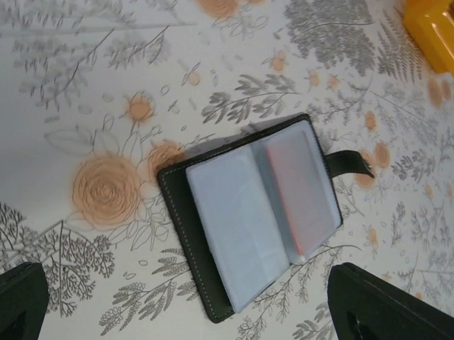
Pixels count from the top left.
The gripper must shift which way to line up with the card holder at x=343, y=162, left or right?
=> Right.
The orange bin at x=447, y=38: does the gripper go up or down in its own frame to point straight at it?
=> Up.
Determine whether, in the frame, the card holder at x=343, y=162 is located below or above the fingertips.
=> Above.
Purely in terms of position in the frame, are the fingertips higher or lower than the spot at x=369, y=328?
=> Higher.
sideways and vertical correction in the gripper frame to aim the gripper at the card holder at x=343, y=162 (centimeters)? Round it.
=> Right: 14 cm / down: 4 cm.
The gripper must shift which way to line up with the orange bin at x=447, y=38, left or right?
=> Right.
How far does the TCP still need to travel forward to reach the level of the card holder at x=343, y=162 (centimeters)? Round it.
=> 17 cm.
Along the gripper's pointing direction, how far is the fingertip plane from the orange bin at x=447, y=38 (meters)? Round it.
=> 0.32 m.
